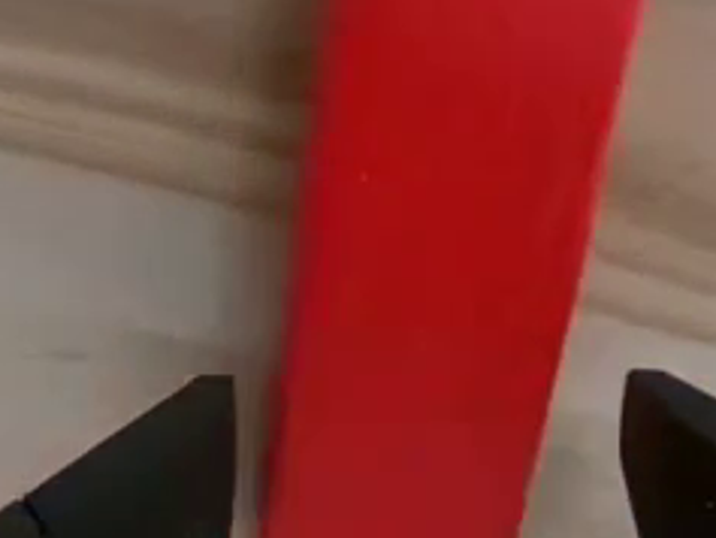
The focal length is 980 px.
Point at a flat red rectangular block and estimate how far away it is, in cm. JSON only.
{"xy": [466, 152], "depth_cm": 9.5}
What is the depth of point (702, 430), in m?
0.09
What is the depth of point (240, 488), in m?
0.12
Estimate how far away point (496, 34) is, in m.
0.09
